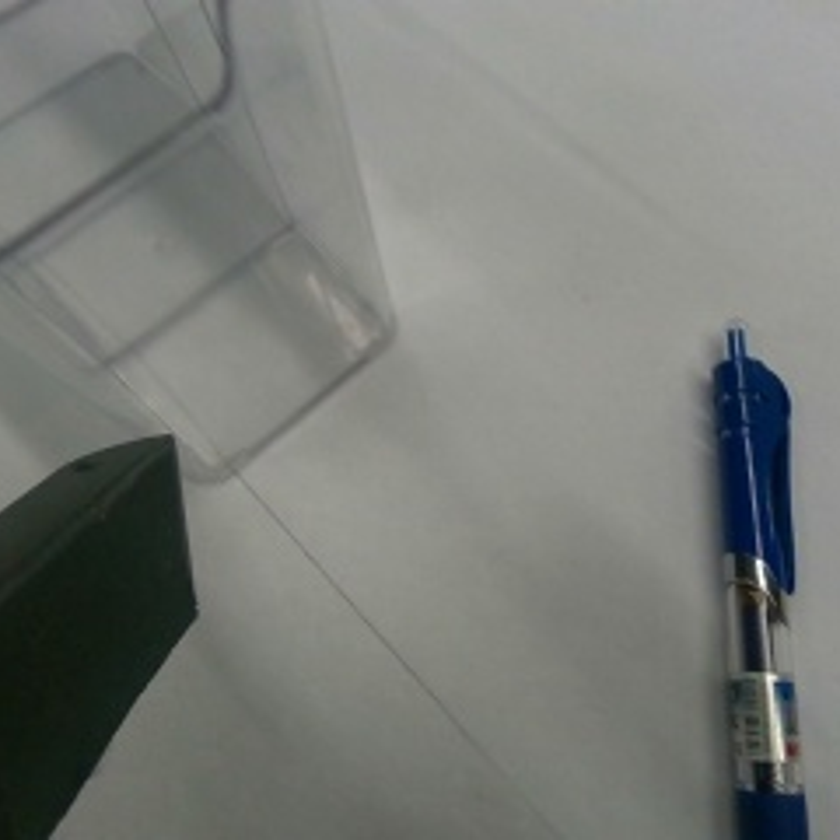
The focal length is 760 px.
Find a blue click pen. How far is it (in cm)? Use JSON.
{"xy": [757, 579], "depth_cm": 15.2}
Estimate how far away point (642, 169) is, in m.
0.199
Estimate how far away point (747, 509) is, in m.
0.157
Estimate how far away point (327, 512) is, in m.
0.167
